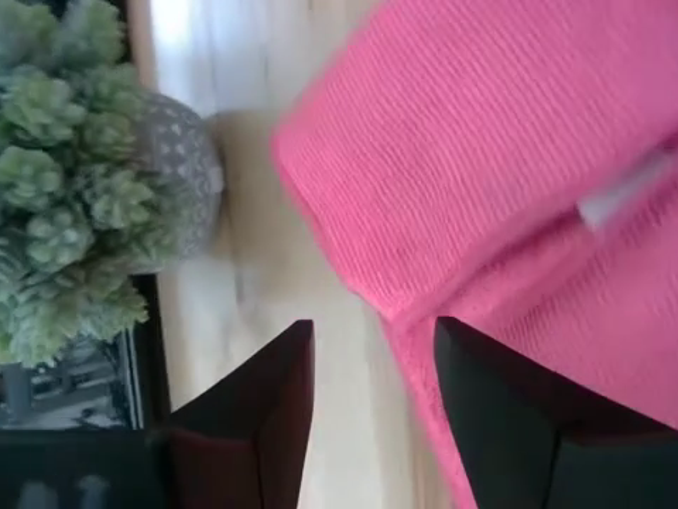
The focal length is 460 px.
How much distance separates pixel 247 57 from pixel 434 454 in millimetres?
192

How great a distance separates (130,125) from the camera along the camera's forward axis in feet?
0.556

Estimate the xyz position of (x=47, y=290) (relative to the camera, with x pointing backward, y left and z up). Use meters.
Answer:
(-0.152, 0.099, -0.012)

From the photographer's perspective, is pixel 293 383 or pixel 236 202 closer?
pixel 293 383

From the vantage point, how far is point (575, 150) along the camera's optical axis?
11.1 cm

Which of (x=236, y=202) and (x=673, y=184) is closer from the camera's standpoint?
(x=673, y=184)

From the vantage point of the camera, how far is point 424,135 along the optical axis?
13.6 centimetres

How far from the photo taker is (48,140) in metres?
0.149

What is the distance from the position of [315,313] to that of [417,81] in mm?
103

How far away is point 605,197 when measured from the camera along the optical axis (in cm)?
11.0

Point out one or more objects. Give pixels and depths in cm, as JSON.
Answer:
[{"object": "plant", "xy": [14, 168], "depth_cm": 13.9}]

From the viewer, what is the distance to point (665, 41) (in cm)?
10.1

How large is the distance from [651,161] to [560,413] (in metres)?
0.073

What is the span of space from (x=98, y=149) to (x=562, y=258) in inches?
6.03

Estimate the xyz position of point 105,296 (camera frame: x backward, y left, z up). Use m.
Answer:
(-0.174, 0.090, -0.016)

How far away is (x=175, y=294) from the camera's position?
0.287m

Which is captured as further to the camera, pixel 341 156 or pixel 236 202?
pixel 236 202

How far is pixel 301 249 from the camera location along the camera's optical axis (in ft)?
0.659
